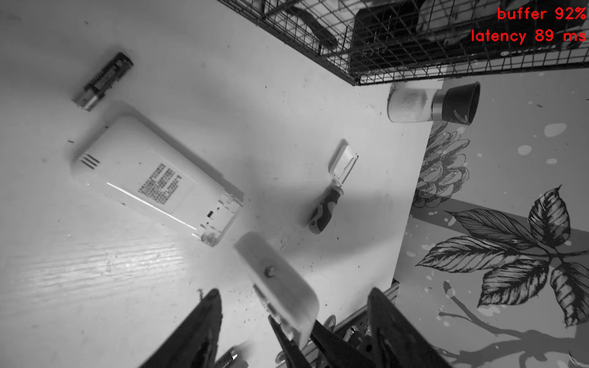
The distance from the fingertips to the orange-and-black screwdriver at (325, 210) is 22.4 cm.
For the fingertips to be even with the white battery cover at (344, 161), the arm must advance 26.2 cm.
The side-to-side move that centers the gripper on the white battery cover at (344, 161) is 9.0 cm right.
